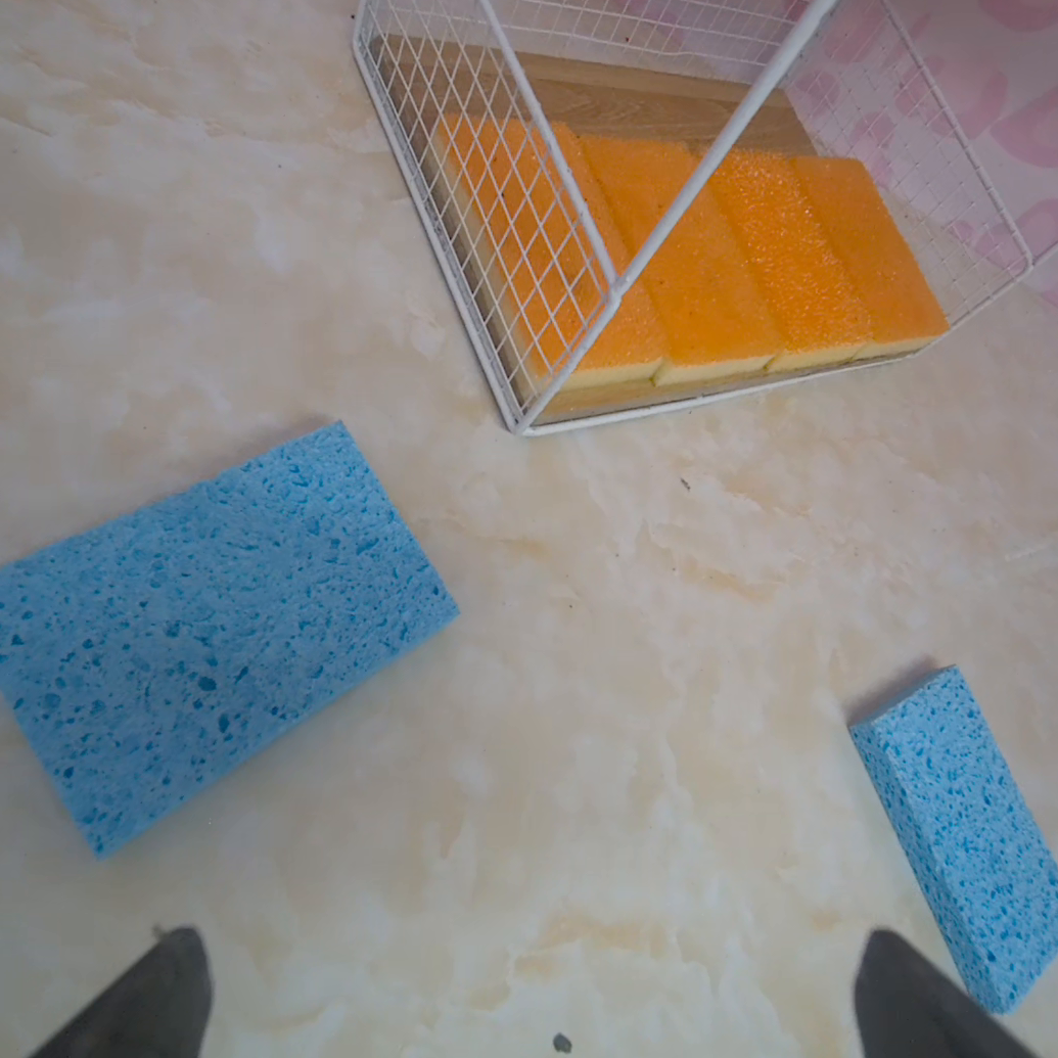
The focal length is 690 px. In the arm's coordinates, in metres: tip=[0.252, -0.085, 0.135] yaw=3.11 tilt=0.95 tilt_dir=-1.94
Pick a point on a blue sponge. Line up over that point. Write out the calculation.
Blue sponge: pixel (187, 626)
Where the gripper would land: (334, 935)
Gap right in the image ~ -0.052 m
Gap up in the image ~ 0.076 m
Image right, in the arm's axes = (cos(yaw), sin(yaw)) = (cos(3.11), sin(3.11)) = (-1.000, 0.032)
Image up, in the arm's axes = (-sin(yaw), cos(yaw)) = (-0.032, -1.000)
Move = gap right * image right + gap up * image up = -0.052 * (-1.000, 0.032) + 0.076 * (-0.032, -1.000) = (0.050, -0.078) m
New position = tip + move = (0.252, -0.085) + (0.050, -0.078) = (0.302, -0.163) m
Length of the move = sqrt(0.050**2 + (-0.078)**2) = 0.093 m
Lined up before moving (within 0.02 m)? 0.093 >= 0.02, so no
